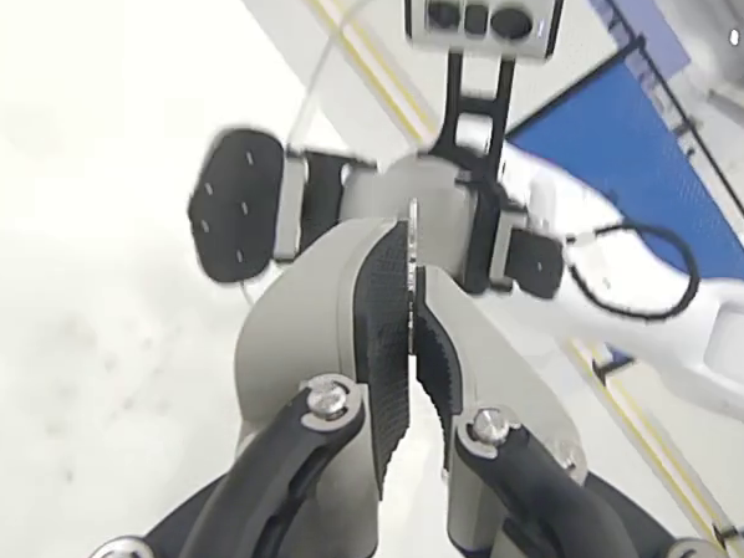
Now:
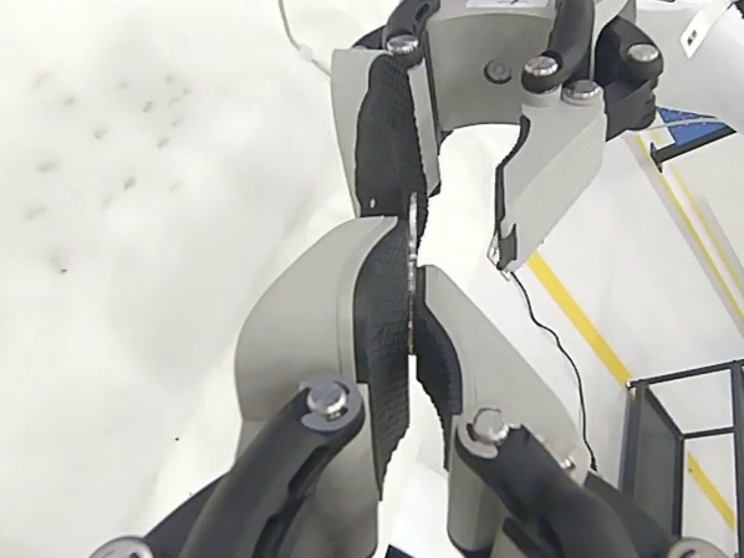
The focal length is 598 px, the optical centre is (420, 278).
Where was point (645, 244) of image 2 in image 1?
[599, 455]
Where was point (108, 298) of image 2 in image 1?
[102, 500]
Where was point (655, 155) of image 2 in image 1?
[596, 369]
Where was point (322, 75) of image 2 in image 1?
hidden
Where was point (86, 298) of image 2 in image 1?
[84, 500]
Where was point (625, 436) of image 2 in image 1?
out of view
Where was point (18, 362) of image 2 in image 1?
[24, 553]
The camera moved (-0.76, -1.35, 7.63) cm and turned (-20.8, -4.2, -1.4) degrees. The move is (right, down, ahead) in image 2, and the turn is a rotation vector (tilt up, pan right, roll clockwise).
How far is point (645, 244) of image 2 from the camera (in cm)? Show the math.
In image 1: (599, 455)
Lens distortion: small
Corrected for the turn = (599, 455) rotated by (20.8, 4.2, 1.4) degrees = (638, 239)
Shift in x = 638 - 645 = -7 px, too small to triangulate
Depth by eye ~ 309.7 cm
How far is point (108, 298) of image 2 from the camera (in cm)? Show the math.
In image 1: (102, 500)
Lens distortion: too large to triangulate
Depth by eye ~ 24.7 cm
